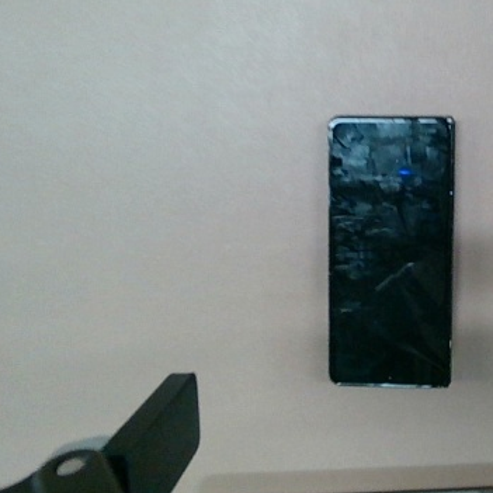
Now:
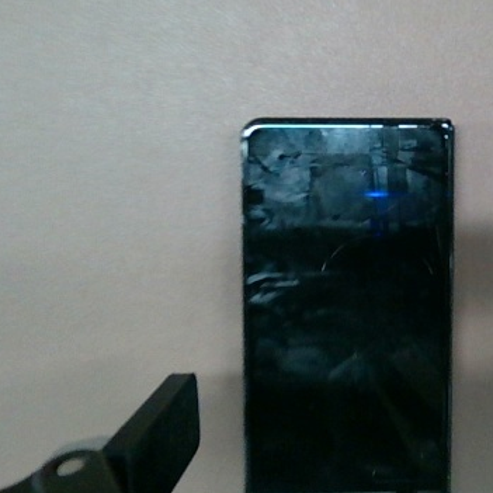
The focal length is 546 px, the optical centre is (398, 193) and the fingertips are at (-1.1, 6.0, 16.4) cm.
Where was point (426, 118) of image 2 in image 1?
[439, 116]
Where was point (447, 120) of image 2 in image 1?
[450, 116]
